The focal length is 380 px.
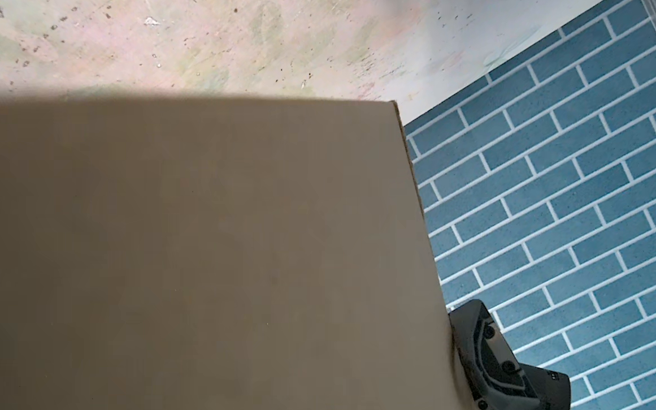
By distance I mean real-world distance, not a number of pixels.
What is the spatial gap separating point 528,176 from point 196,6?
60.4cm

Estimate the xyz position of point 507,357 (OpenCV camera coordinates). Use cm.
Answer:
(10.6, 8.5, 20.9)

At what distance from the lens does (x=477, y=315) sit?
208 millimetres

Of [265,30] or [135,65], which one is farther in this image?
[265,30]

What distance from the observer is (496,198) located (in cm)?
66.5

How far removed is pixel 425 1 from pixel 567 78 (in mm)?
451

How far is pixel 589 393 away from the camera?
23.59 inches

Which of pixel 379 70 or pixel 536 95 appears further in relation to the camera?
pixel 536 95

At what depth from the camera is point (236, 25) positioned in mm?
242

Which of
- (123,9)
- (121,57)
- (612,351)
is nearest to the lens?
(123,9)

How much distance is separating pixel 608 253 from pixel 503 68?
13.49 inches

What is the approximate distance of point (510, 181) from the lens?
0.662 m

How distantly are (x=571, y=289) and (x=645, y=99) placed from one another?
0.993ft

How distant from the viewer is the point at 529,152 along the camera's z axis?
0.658m

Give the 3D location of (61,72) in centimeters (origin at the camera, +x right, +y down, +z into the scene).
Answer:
(-13.0, -5.8, 20.7)

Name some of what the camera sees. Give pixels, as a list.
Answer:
- box [142,317]

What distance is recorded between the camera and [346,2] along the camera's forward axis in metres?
0.279

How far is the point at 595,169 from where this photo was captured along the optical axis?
2.065 ft
